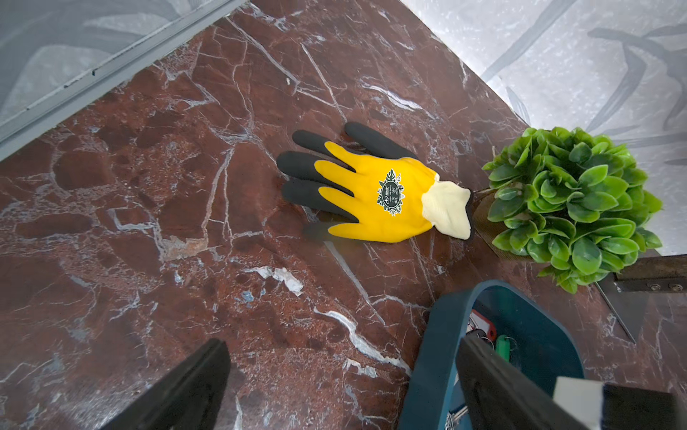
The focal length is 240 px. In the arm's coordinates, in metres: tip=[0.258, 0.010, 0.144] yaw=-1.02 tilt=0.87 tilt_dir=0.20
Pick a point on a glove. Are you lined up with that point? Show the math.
Glove: pixel (383, 190)
Where the gripper would land if lowered straight down: (284, 325)
Gap right in the image ≈ 0.093 m
Gap up in the image ≈ 0.124 m
Image right, in the arm's axes = (cos(yaw), sin(yaw)) = (cos(-1.02), sin(-1.02)) = (0.523, -0.852)
Image up, in the arm's axes = (-sin(yaw), cos(yaw)) = (0.852, 0.523)
Move = gap right * image right + gap up * image up = 0.093 * (0.523, -0.852) + 0.124 * (0.852, 0.523) = (0.154, -0.014) m
Target = tip + move = (0.258, 0.010) + (0.154, -0.014) = (0.412, -0.004) m
Distance to move = sqrt(0.154^2 + (-0.014)^2) = 0.155 m
Lined up (within 0.02 m)? 0.155 >= 0.02, so no
